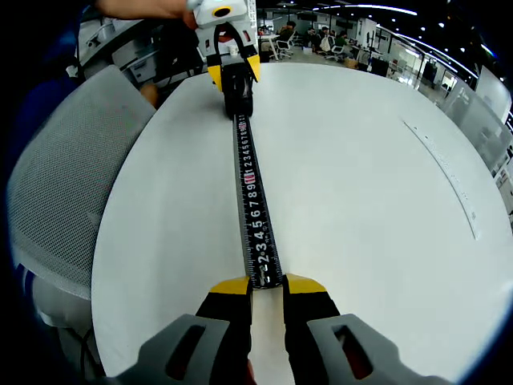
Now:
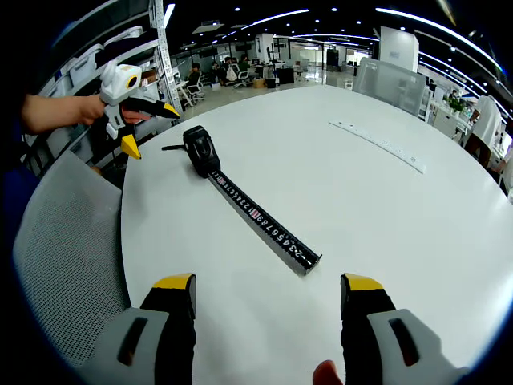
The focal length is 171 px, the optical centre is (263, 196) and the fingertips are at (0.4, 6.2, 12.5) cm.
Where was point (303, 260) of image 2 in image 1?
[263, 271]
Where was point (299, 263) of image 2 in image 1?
[255, 273]
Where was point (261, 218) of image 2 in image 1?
[252, 187]
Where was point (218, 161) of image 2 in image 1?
[251, 105]
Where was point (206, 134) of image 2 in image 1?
[247, 72]
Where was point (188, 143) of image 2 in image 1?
[223, 76]
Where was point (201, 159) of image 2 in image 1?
[233, 97]
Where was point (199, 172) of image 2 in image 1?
[227, 111]
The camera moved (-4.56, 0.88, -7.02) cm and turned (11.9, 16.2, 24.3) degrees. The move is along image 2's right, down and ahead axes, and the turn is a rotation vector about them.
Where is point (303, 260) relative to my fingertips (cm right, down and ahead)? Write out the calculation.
Same point in image 1: (263, 271)
Lens distortion: small
With the camera's turn undone = (263, 271) rotated by (-11.9, -16.2, -24.3) degrees = (256, 322)
Shift in y = 322 − 260 = 62 px
Pixels from centre = 322 − 196 = 126 px
Depth = (focal length × move down − pixels from centre × move ahead) ÷ shift = (171 × 0.88 − 126 × (-7.02)) ÷ 62 = (150.48 − (-884.52)) ÷ 62 = 1035 ÷ 62 = 16.7 cm
Right of the camera ≈ 4.3 cm
Down from the camera ≈ 6.7 cm
Offset = (right, down, depth) − fingertips = (4.3, 6.7, 16.7) − (0.4, 6.2, 12.5) = (3.9, 0.5, 4.2) cm
Would closing now pinch that exact spot? no
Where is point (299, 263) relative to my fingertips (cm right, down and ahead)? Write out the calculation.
Same point in image 1: (255, 273)
Lens distortion: small
With the camera's turn undone = (255, 273) rotated by (-11.9, -16.2, -24.3) degrees = (249, 330)
Shift in y = 330 − 263 = 67 px
Pixels from centre = 330 − 196 = 134 px
Depth = (focal length × move down − pixels from centre × move ahead) ÷ shift = (171 × 0.88 − 134 × (-7.02)) ÷ 67 = (150.48 − (-940.68)) ÷ 67 = 1091.16 ÷ 67 = 16.3 cm
Right of the camera ≈ 3.8 cm
Down from the camera ≈ 6.9 cm
Offset = (right, down, depth) − fingertips = (3.8, 6.9, 16.3) − (0.4, 6.2, 12.5) = (3.4, 0.7, 3.8) cm
Would closing now pinch that exact spot? no
